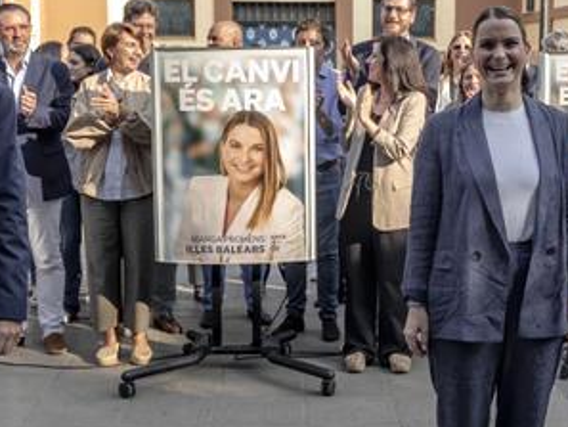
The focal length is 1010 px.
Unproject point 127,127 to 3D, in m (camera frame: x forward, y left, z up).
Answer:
(6.19, 0.93, 0.52)

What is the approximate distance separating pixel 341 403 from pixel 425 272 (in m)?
2.27

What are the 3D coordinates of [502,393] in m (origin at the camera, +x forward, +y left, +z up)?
(3.46, -0.75, -0.62)

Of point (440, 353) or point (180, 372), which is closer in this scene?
point (440, 353)

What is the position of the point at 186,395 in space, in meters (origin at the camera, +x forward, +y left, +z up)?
(5.80, 0.54, -1.02)

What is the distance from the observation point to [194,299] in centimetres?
826

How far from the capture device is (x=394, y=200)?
6.05 metres

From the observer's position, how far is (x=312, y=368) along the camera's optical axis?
5756mm

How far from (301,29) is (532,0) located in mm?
20045

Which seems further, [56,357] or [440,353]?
[56,357]

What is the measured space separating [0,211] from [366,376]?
328 cm

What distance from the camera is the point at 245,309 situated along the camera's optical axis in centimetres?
792

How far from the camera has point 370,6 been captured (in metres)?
27.5

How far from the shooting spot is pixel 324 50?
26.7ft

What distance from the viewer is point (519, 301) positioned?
3375mm

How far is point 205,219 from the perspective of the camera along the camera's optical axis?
5842mm

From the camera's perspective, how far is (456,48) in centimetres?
715

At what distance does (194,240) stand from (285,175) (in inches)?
25.2

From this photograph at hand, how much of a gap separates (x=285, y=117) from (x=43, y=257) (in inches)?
81.6

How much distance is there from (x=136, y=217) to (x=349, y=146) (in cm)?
148
